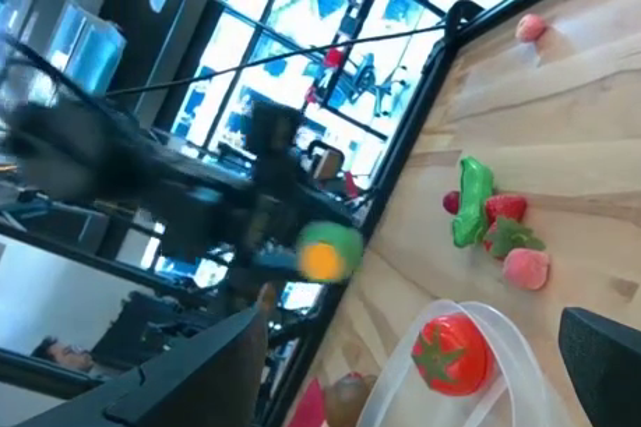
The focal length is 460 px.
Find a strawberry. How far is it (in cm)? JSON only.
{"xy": [504, 204], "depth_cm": 36.9}
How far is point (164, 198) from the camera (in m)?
0.30
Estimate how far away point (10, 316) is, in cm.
384.5
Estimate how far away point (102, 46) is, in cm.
368.8
